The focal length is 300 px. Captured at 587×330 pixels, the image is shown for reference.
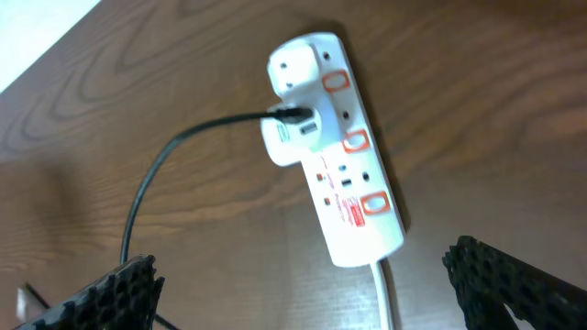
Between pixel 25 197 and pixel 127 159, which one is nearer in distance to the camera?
pixel 127 159

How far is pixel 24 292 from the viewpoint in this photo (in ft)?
1.887

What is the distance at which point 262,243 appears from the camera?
327 mm

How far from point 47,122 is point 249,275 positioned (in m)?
0.462

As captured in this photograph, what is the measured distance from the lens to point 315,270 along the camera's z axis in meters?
0.301

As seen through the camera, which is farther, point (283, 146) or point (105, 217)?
point (105, 217)

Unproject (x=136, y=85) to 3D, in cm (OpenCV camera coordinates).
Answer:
(-21.1, -10.7, 40.4)

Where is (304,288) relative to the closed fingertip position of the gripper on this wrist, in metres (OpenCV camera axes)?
(0.015, 0.094, 0.213)

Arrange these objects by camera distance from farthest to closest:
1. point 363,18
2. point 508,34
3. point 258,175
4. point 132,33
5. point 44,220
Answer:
1. point 44,220
2. point 132,33
3. point 258,175
4. point 363,18
5. point 508,34

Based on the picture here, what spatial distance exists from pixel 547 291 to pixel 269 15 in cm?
31.2

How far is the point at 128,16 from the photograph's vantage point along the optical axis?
1.314ft

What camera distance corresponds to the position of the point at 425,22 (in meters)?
0.241

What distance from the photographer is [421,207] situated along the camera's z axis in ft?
0.825

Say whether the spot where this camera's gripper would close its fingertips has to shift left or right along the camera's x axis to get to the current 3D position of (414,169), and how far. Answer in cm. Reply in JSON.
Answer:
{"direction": "right", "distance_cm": 10.5}

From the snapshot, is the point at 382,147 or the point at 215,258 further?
the point at 215,258

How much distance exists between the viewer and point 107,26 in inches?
16.61

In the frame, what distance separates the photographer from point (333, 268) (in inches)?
11.50

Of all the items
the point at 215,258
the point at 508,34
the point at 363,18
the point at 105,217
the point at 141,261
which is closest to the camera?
the point at 141,261

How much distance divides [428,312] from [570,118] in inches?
7.22

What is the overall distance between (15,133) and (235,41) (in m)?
0.537

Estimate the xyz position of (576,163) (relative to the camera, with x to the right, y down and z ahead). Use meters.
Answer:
(0.199, 0.000, 0.205)

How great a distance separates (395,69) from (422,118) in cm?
4.8

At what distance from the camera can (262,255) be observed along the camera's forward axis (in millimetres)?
328

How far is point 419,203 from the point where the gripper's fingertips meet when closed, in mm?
192

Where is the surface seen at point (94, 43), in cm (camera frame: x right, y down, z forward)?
(-29.3, -17.9, 43.9)

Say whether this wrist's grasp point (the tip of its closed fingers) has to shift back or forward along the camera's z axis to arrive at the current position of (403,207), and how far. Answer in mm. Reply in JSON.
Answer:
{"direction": "forward", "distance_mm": 164}

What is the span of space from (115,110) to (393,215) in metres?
0.403
